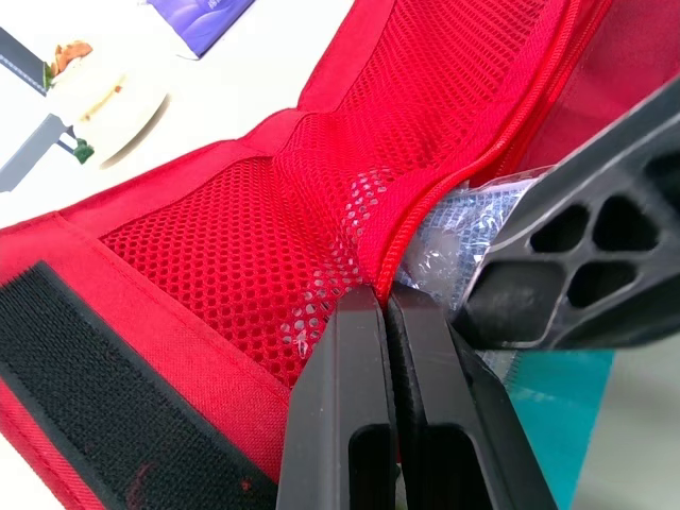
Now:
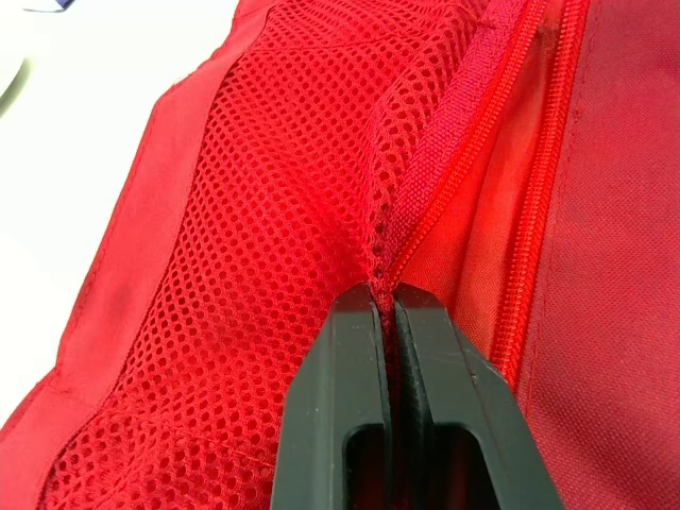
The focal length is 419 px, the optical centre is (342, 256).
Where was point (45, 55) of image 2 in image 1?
[175, 94]
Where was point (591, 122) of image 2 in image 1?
hidden
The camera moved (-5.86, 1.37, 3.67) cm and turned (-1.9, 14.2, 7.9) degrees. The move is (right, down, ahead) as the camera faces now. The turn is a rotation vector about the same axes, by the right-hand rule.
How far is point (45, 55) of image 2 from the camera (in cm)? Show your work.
Match in image 1: (175, 94)
Lens distortion: too large to triangulate
Depth ≈ 34.5 cm
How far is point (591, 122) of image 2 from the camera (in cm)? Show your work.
Match in image 1: hidden, so can't triangulate
Depth ≈ 11.0 cm
